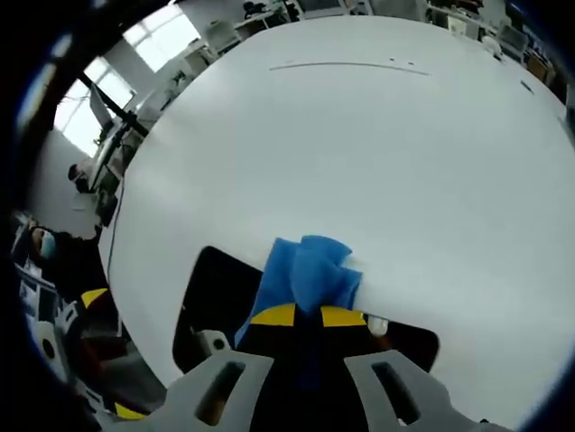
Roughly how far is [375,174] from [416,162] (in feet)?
0.15

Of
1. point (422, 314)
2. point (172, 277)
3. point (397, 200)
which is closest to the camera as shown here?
point (422, 314)

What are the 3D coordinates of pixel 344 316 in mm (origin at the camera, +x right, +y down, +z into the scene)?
(30, 54, 88)

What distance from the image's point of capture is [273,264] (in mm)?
129

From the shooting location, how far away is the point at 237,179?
208 millimetres

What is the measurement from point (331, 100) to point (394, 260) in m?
0.20

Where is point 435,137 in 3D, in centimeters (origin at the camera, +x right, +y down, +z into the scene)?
(15.3, -8.3, 14.1)

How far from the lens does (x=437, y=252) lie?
0.11m

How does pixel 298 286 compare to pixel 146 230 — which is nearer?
pixel 298 286

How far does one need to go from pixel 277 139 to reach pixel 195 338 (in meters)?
0.24

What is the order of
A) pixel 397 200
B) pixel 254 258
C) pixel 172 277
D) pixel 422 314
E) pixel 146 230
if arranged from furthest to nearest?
pixel 146 230 > pixel 172 277 > pixel 254 258 > pixel 397 200 > pixel 422 314

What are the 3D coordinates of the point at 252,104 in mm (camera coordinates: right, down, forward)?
(-59, -180, 266)

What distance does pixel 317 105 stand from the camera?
21.2 cm

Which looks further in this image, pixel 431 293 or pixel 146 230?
pixel 146 230

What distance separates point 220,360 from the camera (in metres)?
0.05

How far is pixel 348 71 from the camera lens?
0.23 m

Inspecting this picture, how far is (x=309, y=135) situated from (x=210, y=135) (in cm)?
17.4

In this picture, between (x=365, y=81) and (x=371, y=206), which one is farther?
(x=365, y=81)

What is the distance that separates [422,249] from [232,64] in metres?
0.65

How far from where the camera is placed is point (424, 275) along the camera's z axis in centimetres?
10.9

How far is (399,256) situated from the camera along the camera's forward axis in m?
0.12

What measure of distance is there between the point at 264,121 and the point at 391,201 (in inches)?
7.49

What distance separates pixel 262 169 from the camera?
0.655ft
